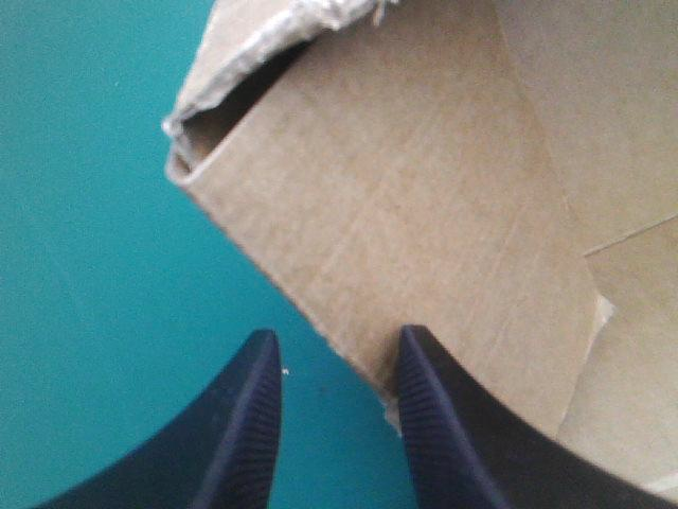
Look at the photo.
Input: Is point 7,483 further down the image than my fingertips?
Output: Yep.
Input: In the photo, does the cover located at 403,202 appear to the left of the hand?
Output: Nope.
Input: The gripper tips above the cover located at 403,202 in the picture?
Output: Nope.
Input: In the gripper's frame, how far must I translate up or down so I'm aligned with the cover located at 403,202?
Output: The gripper should go 0.031 m up.
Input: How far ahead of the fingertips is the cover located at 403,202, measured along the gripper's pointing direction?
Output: 0.028 m in the pointing direction.
